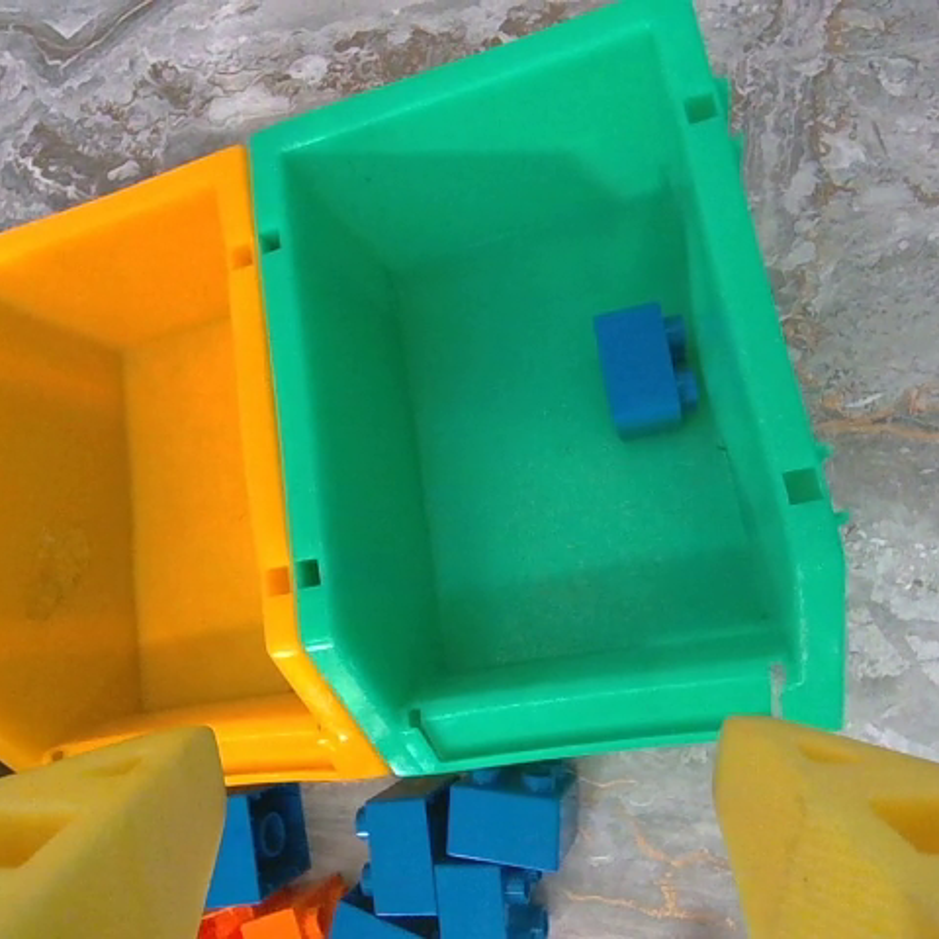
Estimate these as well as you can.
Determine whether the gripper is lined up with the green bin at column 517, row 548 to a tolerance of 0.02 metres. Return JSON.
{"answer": false}
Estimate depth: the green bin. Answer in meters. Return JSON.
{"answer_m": 0.246}
